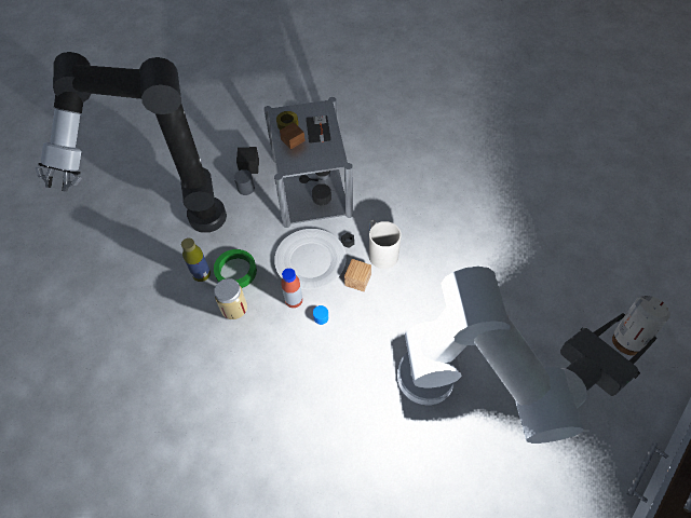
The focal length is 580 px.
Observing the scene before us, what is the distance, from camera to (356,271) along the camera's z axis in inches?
54.27

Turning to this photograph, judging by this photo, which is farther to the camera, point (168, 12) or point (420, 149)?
point (168, 12)

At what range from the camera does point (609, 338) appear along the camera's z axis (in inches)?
52.46

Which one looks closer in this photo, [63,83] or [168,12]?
[63,83]

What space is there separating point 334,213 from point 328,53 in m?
0.638

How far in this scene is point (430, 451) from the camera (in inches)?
47.48

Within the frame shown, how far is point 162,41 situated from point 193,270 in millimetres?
940

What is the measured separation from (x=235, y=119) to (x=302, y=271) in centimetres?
56.9

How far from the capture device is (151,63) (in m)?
1.130

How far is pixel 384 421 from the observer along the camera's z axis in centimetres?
124.0

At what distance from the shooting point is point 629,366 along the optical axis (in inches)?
42.22

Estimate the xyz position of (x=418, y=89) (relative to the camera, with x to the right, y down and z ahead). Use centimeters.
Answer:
(22.2, -51.9, 177.2)

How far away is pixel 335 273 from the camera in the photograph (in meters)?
1.420

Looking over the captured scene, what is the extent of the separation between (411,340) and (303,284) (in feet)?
1.148

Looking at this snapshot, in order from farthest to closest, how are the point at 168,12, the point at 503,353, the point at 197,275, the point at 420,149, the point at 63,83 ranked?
the point at 168,12
the point at 420,149
the point at 197,275
the point at 63,83
the point at 503,353

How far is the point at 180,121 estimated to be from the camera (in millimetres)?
1208

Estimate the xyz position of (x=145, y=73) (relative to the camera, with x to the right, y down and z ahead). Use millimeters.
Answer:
(-387, -357, 1122)
